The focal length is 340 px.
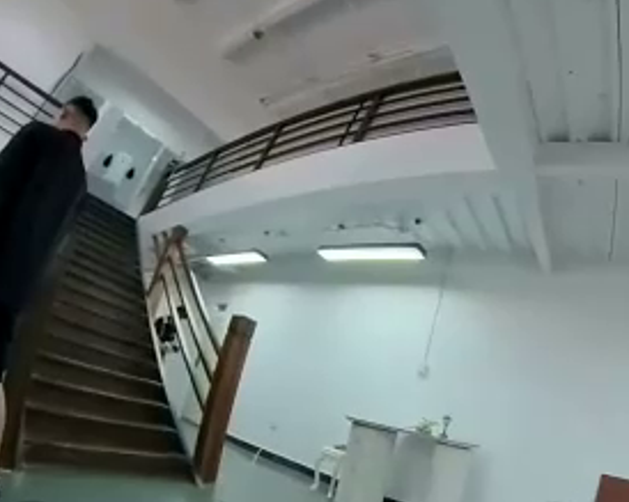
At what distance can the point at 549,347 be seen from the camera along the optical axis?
2.271 meters

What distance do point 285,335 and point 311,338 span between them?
0.423m

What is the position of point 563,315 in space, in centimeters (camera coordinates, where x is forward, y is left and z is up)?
(233.1, -199.8, -42.3)

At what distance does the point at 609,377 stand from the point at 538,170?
66.04 inches

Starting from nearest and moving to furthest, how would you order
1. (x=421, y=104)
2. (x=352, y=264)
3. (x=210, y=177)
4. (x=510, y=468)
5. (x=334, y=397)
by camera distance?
1. (x=510, y=468)
2. (x=421, y=104)
3. (x=334, y=397)
4. (x=352, y=264)
5. (x=210, y=177)

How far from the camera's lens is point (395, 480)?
2.532 meters

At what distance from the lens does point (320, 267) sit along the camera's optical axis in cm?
451.7

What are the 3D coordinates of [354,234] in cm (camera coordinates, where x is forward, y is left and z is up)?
(388.5, -41.8, 17.7)

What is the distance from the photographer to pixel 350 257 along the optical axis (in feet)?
11.288

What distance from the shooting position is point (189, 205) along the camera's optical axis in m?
4.763

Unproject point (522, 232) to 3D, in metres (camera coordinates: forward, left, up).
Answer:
(2.667, -1.702, 0.251)

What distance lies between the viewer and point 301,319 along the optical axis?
4270 millimetres

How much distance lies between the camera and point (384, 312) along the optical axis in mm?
3533

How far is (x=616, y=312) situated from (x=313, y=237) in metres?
3.292

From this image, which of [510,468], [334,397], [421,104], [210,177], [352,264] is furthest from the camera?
[210,177]

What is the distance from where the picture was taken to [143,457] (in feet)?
7.482

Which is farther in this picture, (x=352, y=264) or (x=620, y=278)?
(x=352, y=264)

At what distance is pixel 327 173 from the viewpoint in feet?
9.951

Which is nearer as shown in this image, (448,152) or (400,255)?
(448,152)

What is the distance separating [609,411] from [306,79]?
284.48 inches

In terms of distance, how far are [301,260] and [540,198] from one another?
3256 millimetres

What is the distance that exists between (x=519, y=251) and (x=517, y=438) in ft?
5.748

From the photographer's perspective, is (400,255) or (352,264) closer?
(400,255)
